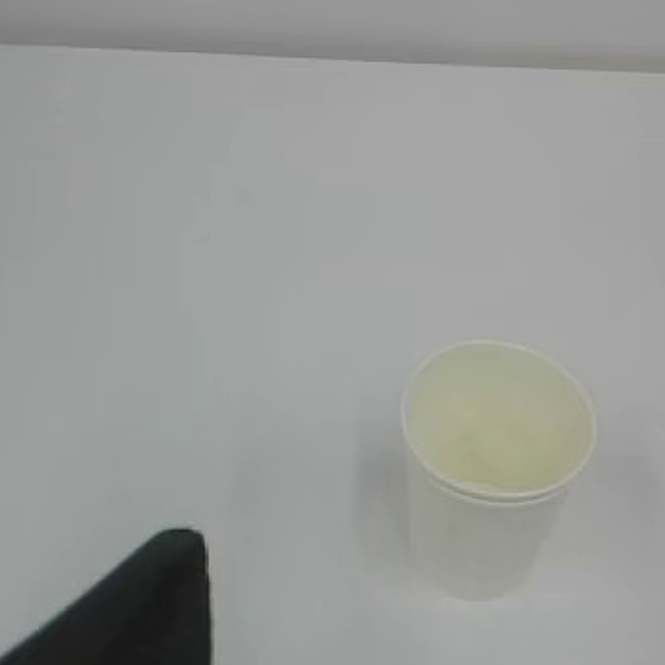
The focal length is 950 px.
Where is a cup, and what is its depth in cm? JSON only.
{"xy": [499, 424], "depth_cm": 39.4}
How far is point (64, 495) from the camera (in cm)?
41.0
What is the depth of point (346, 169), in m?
0.59
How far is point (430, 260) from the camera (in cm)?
53.8
